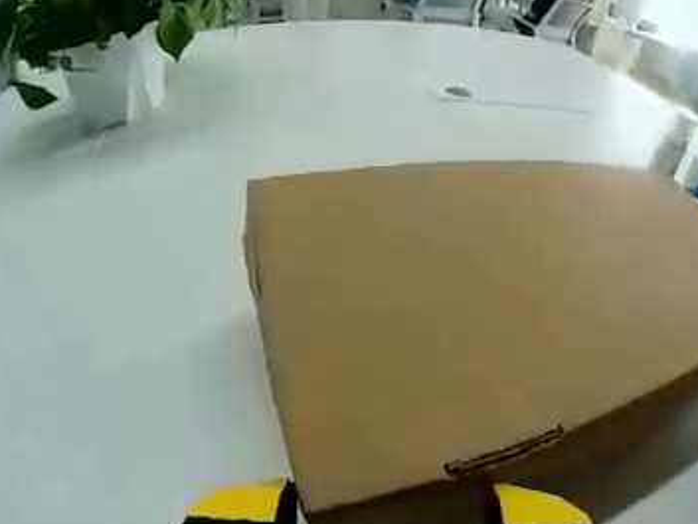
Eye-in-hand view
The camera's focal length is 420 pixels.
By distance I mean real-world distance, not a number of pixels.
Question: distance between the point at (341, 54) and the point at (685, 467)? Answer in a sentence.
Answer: Going straight from the point at (341, 54) to the point at (685, 467) covers 76.3 centimetres.

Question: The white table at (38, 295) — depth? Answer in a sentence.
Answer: The white table at (38, 295) lies at roughly 26.5 centimetres from the camera.

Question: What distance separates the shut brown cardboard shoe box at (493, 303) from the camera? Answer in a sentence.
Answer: Looking through the camera, the shut brown cardboard shoe box at (493, 303) is about 14.2 centimetres away.

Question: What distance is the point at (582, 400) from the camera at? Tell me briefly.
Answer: The point at (582, 400) is at a depth of 11.3 centimetres.

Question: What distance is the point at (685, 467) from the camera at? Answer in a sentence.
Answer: From the lens, the point at (685, 467) is about 17.1 centimetres away.

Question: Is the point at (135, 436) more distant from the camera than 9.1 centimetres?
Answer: Yes

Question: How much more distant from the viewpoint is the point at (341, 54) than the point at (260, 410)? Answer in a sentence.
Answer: The point at (341, 54) sits deeper in the scene than the point at (260, 410), by 48.6 centimetres.

